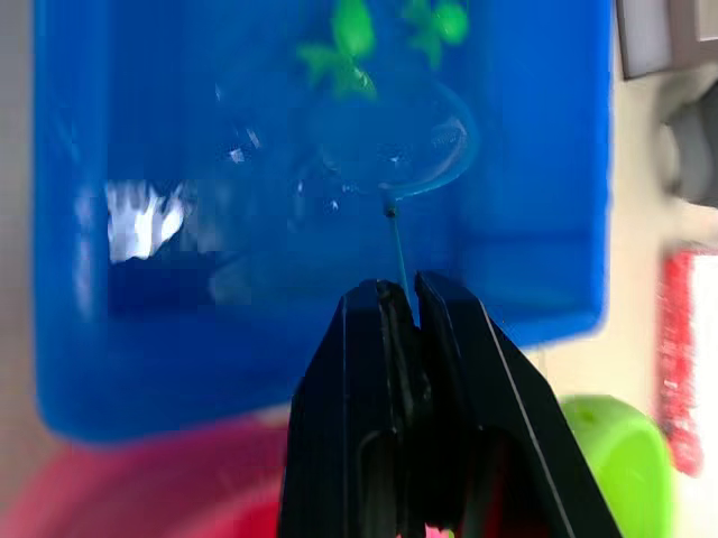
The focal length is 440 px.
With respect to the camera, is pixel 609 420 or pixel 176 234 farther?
pixel 609 420

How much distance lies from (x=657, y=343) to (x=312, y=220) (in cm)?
35.1

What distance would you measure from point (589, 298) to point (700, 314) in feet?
1.048

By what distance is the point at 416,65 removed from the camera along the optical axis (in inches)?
7.17

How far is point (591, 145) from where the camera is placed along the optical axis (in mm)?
176

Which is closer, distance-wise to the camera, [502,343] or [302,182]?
[502,343]

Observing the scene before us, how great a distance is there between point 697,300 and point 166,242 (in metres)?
0.464

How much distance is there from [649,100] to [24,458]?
44.1 centimetres

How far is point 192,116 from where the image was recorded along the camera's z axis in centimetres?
14.3

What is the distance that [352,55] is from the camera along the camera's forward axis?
0.163 meters

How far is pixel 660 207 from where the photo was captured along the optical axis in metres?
0.370

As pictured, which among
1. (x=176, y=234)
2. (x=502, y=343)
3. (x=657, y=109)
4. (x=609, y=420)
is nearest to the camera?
(x=502, y=343)

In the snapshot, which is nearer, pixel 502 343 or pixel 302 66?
pixel 502 343

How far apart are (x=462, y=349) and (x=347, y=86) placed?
0.131 m

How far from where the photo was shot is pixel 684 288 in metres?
0.394

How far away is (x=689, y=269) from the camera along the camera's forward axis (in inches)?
15.71

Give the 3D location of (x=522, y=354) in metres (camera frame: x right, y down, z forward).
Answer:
(0.025, 0.013, 0.066)

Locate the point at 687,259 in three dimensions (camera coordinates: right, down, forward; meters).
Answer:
(0.301, -0.006, 0.398)

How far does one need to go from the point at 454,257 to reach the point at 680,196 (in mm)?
321

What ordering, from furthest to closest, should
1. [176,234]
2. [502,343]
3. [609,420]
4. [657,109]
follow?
[657,109] > [609,420] > [176,234] > [502,343]

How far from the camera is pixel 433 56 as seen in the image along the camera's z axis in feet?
0.608

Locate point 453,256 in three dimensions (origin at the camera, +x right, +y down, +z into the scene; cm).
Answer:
(4.3, -0.5, 20.3)

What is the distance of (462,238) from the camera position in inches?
8.05
